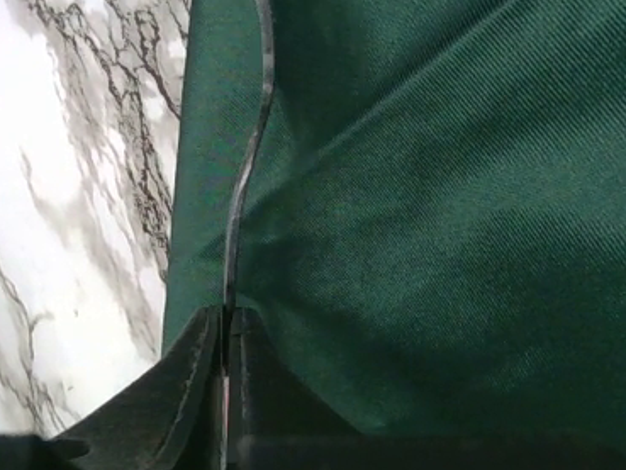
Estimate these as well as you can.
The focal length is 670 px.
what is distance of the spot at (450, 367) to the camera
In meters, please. 0.138 meters
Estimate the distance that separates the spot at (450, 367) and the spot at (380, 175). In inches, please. 1.6 inches
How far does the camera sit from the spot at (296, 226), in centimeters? 14.9 centimeters
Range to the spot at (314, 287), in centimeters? 15.1 centimeters
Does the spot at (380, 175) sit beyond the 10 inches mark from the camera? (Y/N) N
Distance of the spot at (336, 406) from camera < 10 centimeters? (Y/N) N
